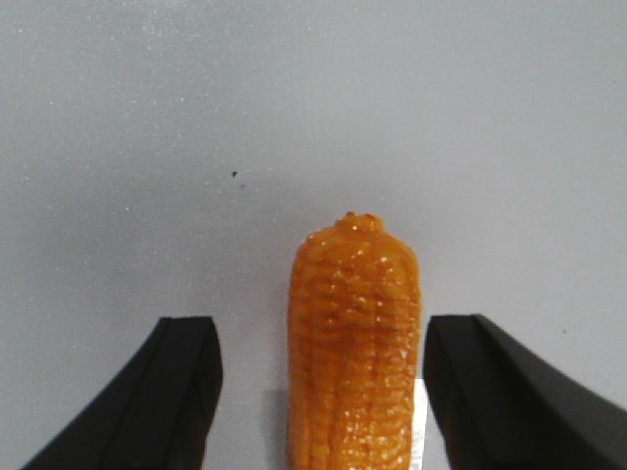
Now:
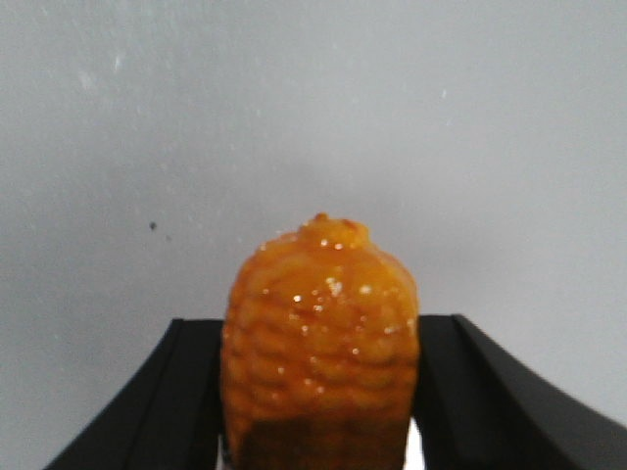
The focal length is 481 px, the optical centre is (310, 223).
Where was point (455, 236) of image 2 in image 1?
[469, 182]
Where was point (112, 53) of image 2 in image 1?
[200, 25]
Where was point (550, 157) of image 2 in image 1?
[548, 120]
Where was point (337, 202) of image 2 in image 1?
[375, 151]
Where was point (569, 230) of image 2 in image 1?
[563, 181]
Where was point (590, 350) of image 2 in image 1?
[578, 280]
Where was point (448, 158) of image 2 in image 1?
[466, 118]
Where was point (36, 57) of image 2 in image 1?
[140, 26]
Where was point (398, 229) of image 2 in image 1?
[423, 175]
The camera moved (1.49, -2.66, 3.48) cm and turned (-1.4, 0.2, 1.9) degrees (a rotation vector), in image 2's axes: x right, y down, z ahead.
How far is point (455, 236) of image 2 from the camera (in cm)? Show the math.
Match in image 1: (469, 182)
Lens distortion: small
Without the rotation = (469, 182) rotated by (1.4, -0.2, -1.9) degrees = (466, 165)
Shift in y = 165 - 236 = -71 px
Pixels from centre = 165 - 223 = -58 px
Depth = (focal length * move down - pixels from centre * move ahead) / shift = (481 * (-2.66) - (-58) * 3.48) / (-71) = (-1279.46 - (-201.84)) / (-71) = -1077.62 / (-71) = 15.2 cm
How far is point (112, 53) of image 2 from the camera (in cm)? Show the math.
Match in image 1: (200, 25)
Lens distortion: small
Without the rotation = (200, 25) rotated by (1.4, -0.2, -1.9) degrees = (190, 15)
Shift in x = 190 - 112 = 78 px
Pixels from centre = 190 - 310 = -120 px
Depth = (focal length * move right - pixels from centre * move ahead) / shift = (481 * 1.49 - (-120) * 3.48) / 78 = (716.69 - (-417.6)) / 78 = 1134.29 / 78 = 14.5 cm
